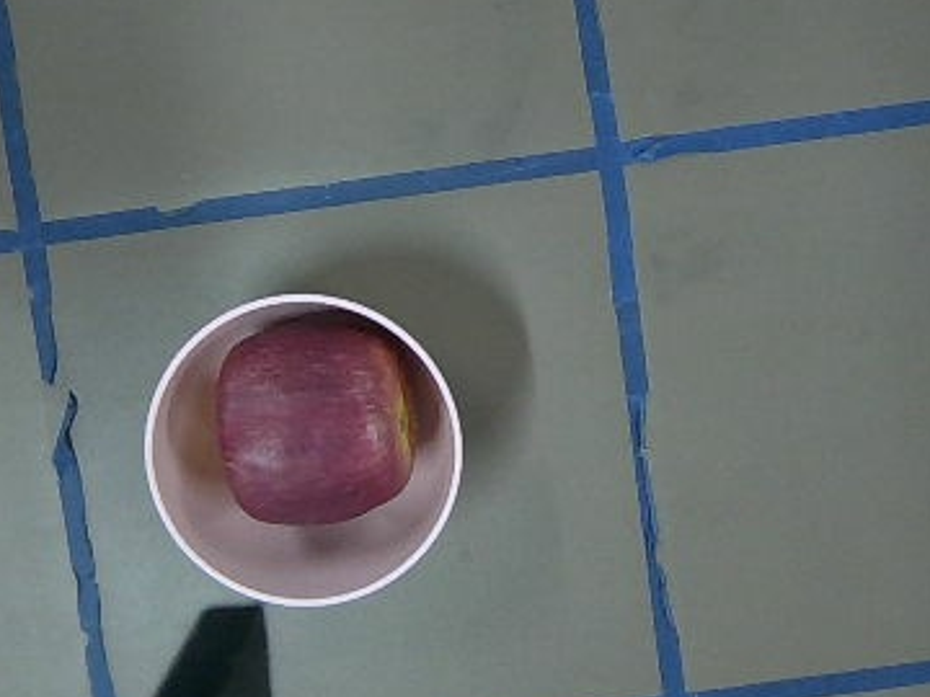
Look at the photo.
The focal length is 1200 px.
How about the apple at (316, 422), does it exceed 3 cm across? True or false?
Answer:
True
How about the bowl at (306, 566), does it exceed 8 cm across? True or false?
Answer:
True
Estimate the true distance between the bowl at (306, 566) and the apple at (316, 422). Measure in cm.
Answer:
Straight line: 7.1 cm.
